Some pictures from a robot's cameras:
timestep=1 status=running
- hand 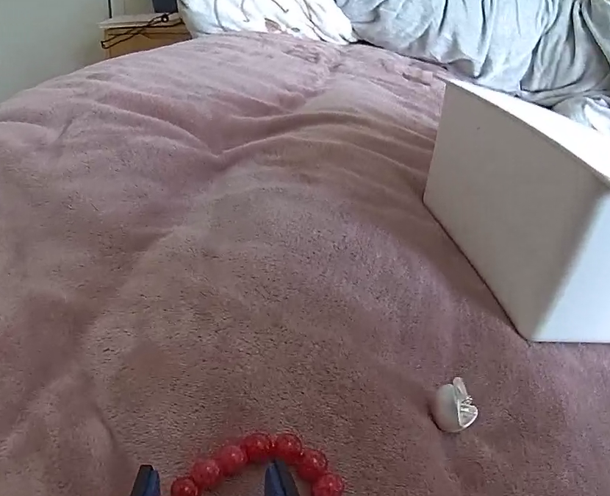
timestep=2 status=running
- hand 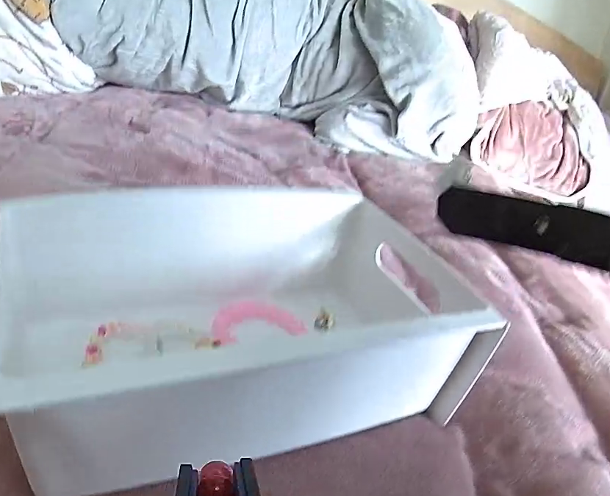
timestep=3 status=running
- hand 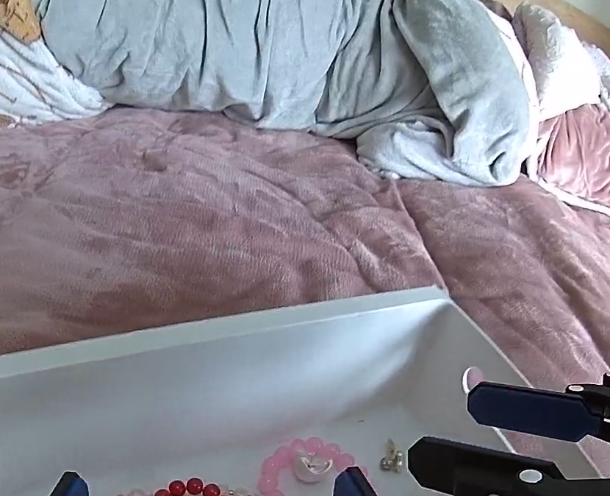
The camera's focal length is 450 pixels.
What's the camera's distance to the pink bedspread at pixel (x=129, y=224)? 44.0 cm
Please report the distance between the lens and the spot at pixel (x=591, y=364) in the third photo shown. 38.4 cm
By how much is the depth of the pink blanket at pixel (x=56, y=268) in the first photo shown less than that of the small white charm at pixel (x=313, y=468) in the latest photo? 7.2 cm
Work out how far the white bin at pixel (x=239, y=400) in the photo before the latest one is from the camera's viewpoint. 19.4 cm
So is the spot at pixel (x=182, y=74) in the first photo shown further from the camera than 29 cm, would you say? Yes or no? yes
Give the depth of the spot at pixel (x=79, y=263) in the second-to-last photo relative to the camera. 28.7 cm
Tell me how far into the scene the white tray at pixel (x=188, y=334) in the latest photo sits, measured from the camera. 20.3 cm
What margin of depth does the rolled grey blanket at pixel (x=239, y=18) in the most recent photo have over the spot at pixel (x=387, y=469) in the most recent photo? 39.1 cm
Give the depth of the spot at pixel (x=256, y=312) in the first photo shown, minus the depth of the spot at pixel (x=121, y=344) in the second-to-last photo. -10.5 cm
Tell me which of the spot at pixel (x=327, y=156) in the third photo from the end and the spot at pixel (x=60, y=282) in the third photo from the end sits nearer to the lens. the spot at pixel (x=60, y=282) in the third photo from the end
